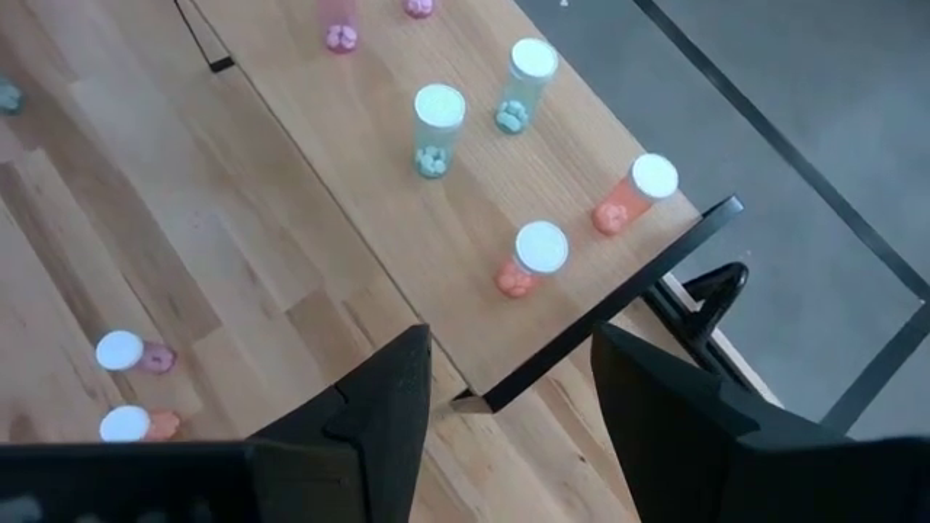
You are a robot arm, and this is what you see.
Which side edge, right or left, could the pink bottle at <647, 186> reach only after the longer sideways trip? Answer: Left
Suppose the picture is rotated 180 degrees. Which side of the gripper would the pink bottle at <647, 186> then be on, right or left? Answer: Left
